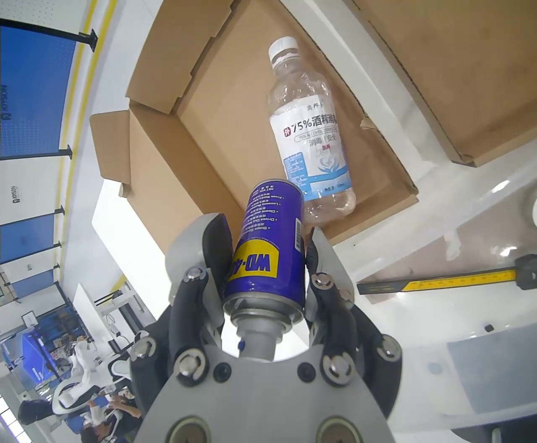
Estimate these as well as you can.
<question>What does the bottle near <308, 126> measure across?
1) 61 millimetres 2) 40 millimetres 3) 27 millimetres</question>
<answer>1</answer>
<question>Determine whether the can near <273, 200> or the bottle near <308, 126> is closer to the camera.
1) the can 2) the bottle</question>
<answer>1</answer>
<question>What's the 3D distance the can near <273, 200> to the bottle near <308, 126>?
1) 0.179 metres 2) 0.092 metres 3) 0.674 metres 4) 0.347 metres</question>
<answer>2</answer>
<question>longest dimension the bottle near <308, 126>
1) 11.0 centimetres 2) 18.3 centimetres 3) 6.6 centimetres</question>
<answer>2</answer>
